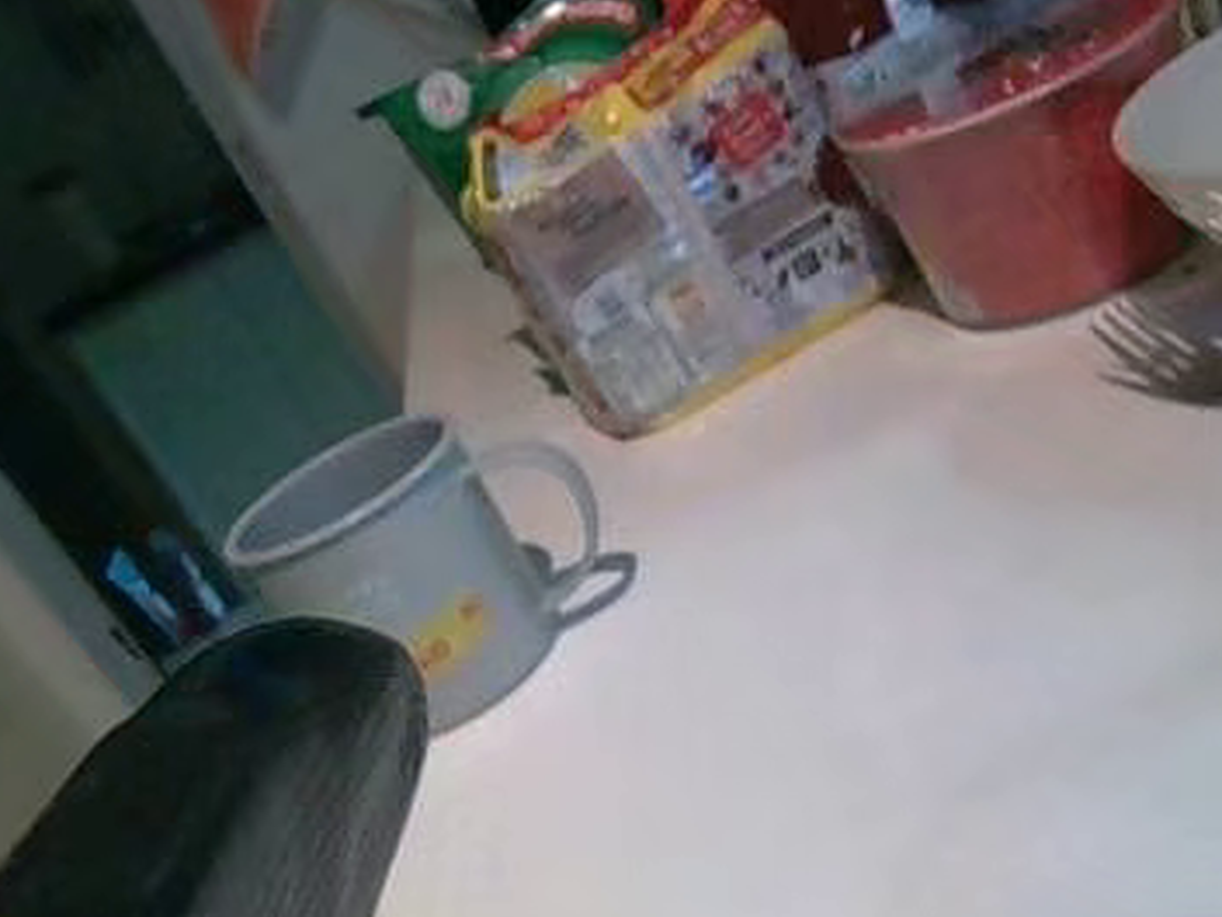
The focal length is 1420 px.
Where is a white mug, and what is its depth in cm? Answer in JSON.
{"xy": [380, 536], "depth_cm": 41.3}
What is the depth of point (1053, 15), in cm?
52.8
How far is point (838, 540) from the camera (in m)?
0.434
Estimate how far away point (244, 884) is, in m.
0.072
